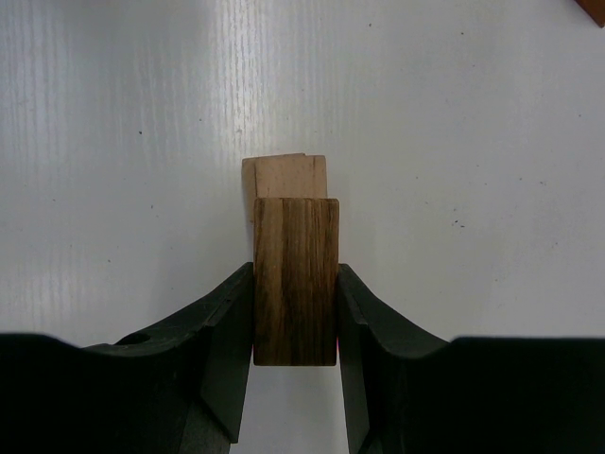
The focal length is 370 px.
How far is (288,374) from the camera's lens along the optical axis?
0.211 meters

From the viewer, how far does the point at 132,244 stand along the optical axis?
0.189 m

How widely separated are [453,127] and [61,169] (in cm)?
21.1

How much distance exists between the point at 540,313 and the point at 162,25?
278 millimetres

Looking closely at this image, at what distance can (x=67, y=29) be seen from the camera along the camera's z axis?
17.6 cm

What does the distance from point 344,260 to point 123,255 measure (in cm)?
11.7

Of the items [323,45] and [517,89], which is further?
[517,89]

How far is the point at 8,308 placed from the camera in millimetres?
181

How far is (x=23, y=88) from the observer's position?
0.572 ft

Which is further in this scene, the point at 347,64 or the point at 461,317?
the point at 461,317

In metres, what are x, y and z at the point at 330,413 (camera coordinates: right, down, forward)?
(0.011, 0.112, 0.217)

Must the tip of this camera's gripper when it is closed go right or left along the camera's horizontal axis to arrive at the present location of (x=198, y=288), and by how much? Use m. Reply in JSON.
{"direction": "left", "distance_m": 0.054}

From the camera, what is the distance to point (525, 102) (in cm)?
22.3

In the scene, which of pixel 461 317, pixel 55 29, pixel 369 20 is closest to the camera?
pixel 55 29

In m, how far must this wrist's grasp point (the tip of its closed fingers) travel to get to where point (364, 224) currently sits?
0.074

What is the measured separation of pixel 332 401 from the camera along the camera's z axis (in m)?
0.217

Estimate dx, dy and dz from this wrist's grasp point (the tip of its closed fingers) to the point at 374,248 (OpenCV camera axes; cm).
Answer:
(4.3, -0.5, 6.5)

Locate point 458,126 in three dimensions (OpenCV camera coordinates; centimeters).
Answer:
(8.6, -5.8, 21.7)

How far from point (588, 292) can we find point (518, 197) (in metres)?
0.085

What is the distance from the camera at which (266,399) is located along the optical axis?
0.209 meters

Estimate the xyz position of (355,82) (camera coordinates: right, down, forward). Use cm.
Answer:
(2.5, -7.8, 20.4)

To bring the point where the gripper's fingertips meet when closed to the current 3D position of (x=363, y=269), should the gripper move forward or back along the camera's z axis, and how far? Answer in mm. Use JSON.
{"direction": "forward", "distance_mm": 64}

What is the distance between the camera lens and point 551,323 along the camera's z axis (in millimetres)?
240

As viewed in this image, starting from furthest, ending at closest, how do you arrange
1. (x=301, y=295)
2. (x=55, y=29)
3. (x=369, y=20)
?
(x=369, y=20) → (x=55, y=29) → (x=301, y=295)

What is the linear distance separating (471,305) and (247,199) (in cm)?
15.0

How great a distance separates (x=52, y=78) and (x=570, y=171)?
0.975 ft

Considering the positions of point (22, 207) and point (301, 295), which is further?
point (22, 207)
